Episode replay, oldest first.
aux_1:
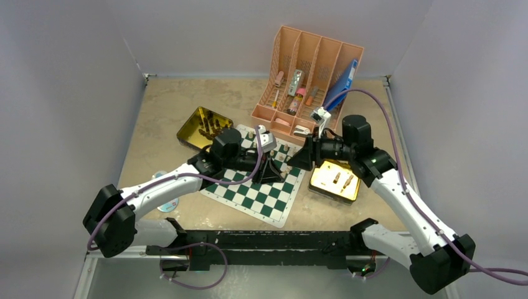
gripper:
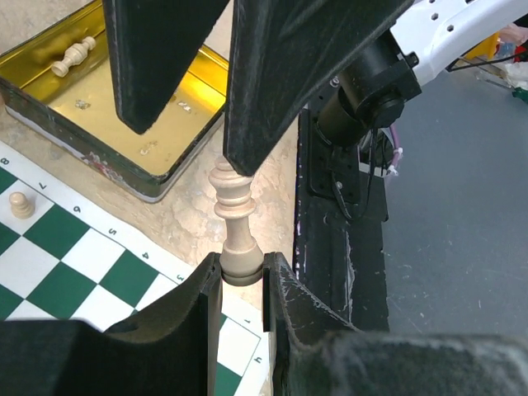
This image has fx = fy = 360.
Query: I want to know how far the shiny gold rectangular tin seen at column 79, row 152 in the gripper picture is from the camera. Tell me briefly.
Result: 12.8 inches, roughly.
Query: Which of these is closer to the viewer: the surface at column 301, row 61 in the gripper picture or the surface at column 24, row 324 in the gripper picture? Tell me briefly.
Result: The surface at column 24, row 324 in the gripper picture is closer.
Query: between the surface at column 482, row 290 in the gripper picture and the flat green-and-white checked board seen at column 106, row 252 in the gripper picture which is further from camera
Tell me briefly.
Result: Farther: the surface at column 482, row 290 in the gripper picture
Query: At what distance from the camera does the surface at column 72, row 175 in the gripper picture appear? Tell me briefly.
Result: Somewhere near 12.9 inches.
